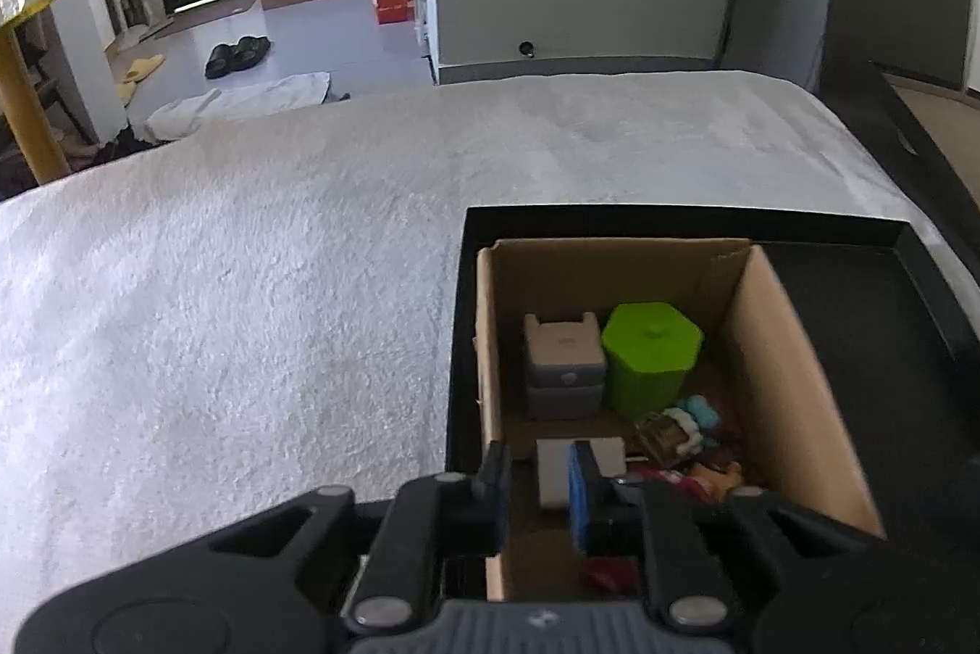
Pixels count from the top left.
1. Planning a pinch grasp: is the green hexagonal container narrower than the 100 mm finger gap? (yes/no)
yes
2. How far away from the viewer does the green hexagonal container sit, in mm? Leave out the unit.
272
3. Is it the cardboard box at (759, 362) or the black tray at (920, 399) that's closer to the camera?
cardboard box
